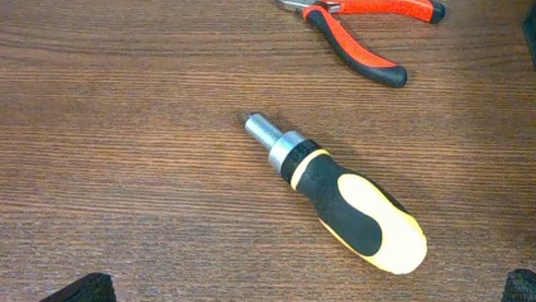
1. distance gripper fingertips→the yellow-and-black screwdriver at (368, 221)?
Something like 0.081 metres.
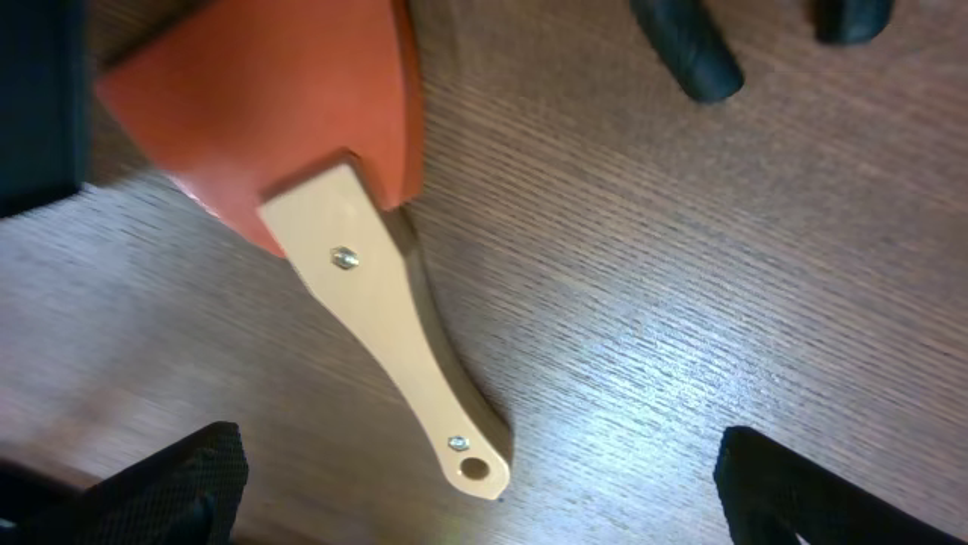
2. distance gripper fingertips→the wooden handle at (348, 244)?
Something like 0.077 metres.
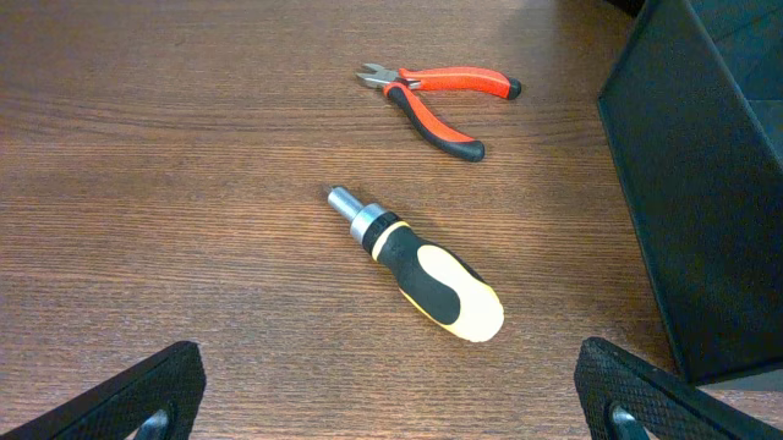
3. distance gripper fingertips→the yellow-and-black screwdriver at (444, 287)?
Something like 0.081 metres.
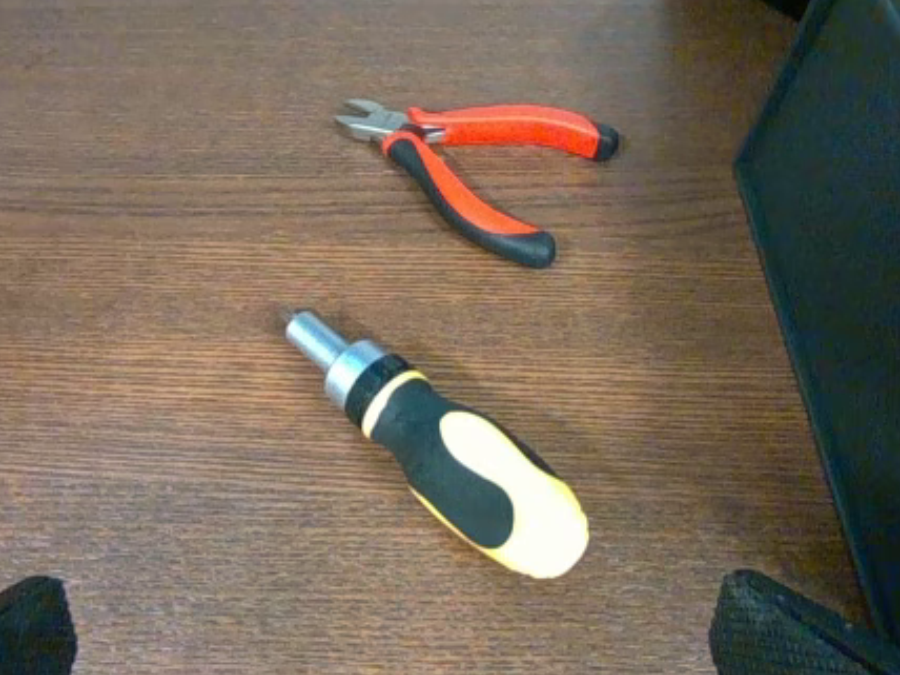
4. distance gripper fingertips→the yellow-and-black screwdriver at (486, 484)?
Something like 0.081 metres.
